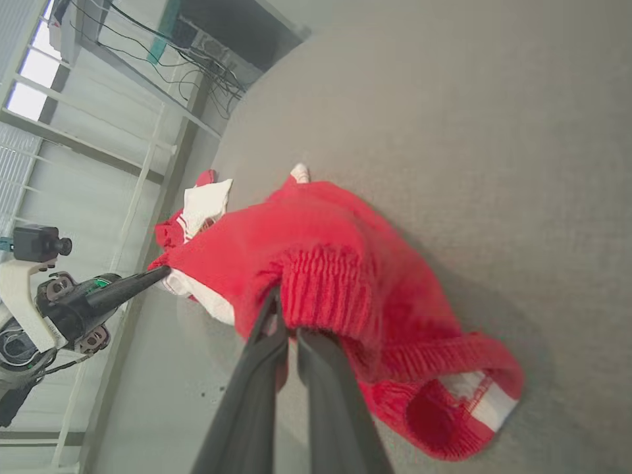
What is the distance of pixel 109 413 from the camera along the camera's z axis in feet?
5.290

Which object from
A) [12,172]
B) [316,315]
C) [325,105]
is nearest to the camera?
[316,315]

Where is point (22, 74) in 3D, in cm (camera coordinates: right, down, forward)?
(-128.5, -71.7, 127.5)

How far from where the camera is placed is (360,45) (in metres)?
0.356

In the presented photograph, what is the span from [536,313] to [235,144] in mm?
491

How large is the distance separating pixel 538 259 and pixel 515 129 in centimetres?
7.7

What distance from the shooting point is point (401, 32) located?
0.307 metres

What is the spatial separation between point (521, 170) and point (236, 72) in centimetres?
121.6

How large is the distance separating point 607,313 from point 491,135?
112 millimetres

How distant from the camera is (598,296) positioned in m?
0.148

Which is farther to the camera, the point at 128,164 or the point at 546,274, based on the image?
the point at 128,164

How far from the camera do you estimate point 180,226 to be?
51.3 cm

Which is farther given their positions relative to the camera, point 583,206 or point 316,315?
point 583,206

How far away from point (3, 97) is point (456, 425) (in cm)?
190.5

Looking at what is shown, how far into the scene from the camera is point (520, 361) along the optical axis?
0.162m

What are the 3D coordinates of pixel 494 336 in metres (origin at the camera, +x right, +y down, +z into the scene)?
(0.090, 0.051, 0.172)

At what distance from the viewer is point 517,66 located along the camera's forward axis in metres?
0.205

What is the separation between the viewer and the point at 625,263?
144 millimetres

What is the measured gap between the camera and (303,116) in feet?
1.286

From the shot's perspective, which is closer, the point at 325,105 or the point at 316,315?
the point at 316,315

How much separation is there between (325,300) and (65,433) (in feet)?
6.955

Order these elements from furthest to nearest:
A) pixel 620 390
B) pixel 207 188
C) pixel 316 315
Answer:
pixel 207 188 > pixel 620 390 > pixel 316 315

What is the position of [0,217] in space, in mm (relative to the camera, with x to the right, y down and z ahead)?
(-1392, -86, 1294)
